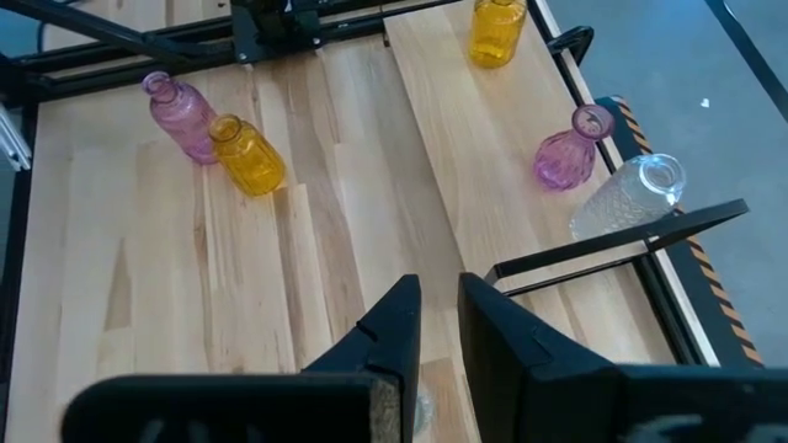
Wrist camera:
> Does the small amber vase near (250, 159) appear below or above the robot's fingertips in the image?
above
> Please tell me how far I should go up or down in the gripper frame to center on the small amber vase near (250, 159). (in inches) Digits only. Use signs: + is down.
1.5
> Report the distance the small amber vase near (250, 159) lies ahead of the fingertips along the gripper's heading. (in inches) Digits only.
13.9
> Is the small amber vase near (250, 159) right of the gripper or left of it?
left
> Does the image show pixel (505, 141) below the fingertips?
no
